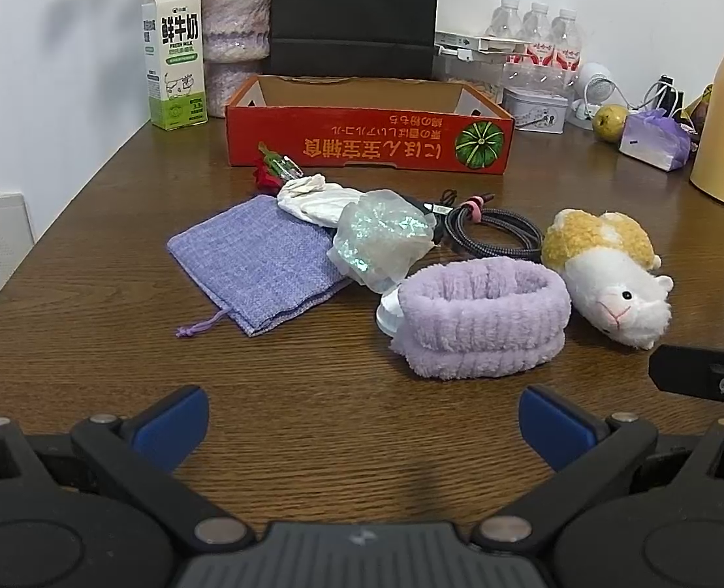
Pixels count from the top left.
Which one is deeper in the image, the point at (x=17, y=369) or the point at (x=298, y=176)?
The point at (x=298, y=176).
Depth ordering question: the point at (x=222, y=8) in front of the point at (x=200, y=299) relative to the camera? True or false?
False.
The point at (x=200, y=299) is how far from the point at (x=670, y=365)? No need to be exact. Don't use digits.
Twenty-eight centimetres.
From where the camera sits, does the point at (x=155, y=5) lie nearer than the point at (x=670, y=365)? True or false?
False.
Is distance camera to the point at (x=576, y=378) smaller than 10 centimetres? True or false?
False.
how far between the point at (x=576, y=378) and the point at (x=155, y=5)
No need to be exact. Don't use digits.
Sixty-seven centimetres.
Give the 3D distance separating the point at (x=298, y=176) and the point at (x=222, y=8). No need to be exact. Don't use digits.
Thirty-eight centimetres.
